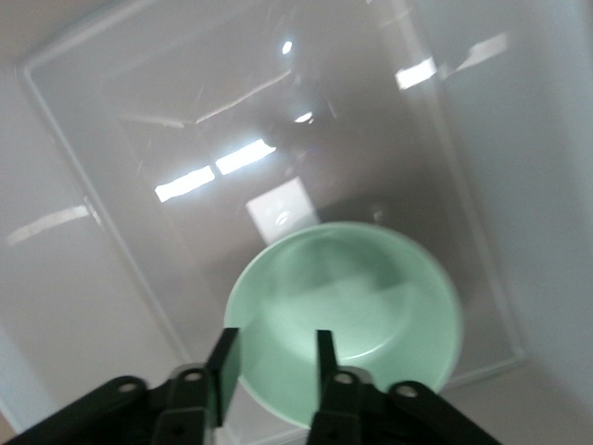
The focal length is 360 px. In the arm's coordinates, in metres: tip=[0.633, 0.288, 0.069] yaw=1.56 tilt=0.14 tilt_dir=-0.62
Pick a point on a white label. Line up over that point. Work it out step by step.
White label: at (282, 208)
Going straight down, the gripper lands at: (291, 301)
Error right in the image ≈ -0.004 m
Error up in the image ≈ 0.061 m
Image right, in the arm's axes = (cos(yaw), sin(yaw)) = (cos(1.56), sin(1.56)) = (0.011, 1.000)
Image up, in the arm's axes = (-sin(yaw), cos(yaw)) = (-1.000, 0.011)
Move = error right × image right + error up × image up = -0.004 × (0.011, 1.000) + 0.061 × (-1.000, 0.011) = (-0.061, -0.003) m
Target = tip + move = (0.633, 0.288) + (-0.061, -0.003) = (0.572, 0.285) m
Distance to move = √((-0.061)² + (-0.003)²) = 0.061 m
Lined up to begin with (within 0.02 m)? 0.061 ≥ 0.02, so no
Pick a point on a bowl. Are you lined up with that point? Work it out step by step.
Bowl: at (372, 298)
Going straight down, the gripper lands at: (291, 301)
Error right in the image ≈ 0.051 m
Error up in the image ≈ 0.003 m
Image right, in the arm's axes = (cos(yaw), sin(yaw)) = (cos(1.56), sin(1.56)) = (0.011, 1.000)
Image up, in the arm's axes = (-sin(yaw), cos(yaw)) = (-1.000, 0.011)
Move = error right × image right + error up × image up = 0.051 × (0.011, 1.000) + 0.003 × (-1.000, 0.011) = (-0.002, 0.051) m
Target = tip + move = (0.633, 0.288) + (-0.002, 0.051) = (0.631, 0.339) m
Distance to move = √((-0.002)² + 0.051²) = 0.051 m
Lined up (within 0.02 m)? 0.051 ≥ 0.02, so no
